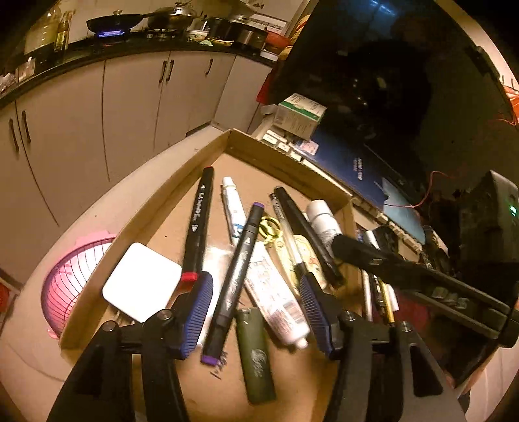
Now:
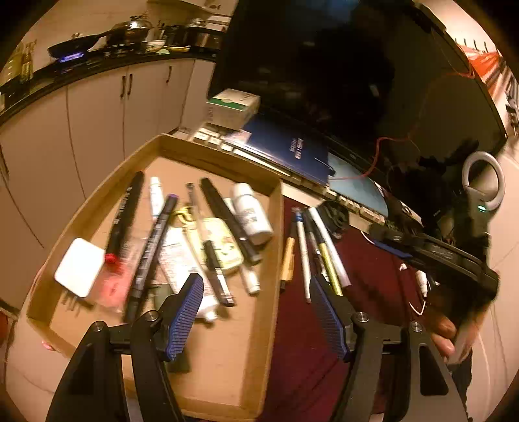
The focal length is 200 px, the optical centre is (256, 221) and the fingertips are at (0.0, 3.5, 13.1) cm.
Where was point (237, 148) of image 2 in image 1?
[306, 159]
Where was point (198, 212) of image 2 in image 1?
[285, 227]
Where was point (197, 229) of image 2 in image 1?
[285, 247]
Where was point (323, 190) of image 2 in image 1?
[378, 213]
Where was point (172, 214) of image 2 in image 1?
[258, 226]
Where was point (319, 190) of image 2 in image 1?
[375, 214]
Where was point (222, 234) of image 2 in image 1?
[308, 255]
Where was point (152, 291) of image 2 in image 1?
[238, 317]
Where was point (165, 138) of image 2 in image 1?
[236, 135]
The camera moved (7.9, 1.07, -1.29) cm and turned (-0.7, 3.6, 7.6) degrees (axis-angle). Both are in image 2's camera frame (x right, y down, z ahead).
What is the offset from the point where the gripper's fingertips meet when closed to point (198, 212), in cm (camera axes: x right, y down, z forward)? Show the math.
In image 1: (285, 227)
Lens distortion: small
With the camera's turn undone = (285, 227) rotated by (0.7, -3.6, -7.6) degrees = (273, 221)
Parallax in x = 273 - 198 = 75 px
Pixels from centre = 273 - 256 = 17 px
Depth = (focal length * move right - pixels from centre * move ahead) / parallax = (200 * 7.9 - 17 * (-1.29)) / 75 = (1580 - (-21.93)) / 75 = 1601.93 / 75 = 21.4 cm
Right of the camera ≈ -6.4 cm
Down from the camera ≈ -1.0 cm
Offset = (right, down, depth) - fingertips = (-6.4, -1.0, 21.4) - (0.0, 3.5, 13.1) = (-6.4, -4.5, 8.3) cm
If I closed now, would that point be between the fingertips? no
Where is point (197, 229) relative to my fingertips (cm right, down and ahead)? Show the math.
In image 1: (285, 247)
Lens distortion: small
With the camera's turn undone = (285, 247) rotated by (0.7, -3.6, -7.6) degrees = (275, 241)
Parallax in x = 275 - 197 = 78 px
Pixels from centre = 275 - 256 = 19 px
Depth = (focal length * move right - pixels from centre * move ahead) / parallax = (200 * 7.9 - 19 * (-1.29)) / 78 = (1580 - (-24.51)) / 78 = 1604.51 / 78 = 20.6 cm
Right of the camera ≈ -6.3 cm
Down from the camera ≈ 0.9 cm
Offset = (right, down, depth) - fingertips = (-6.3, 0.9, 20.6) - (0.0, 3.5, 13.1) = (-6.3, -2.6, 7.5) cm
If I closed now, would that point be between the fingertips? no
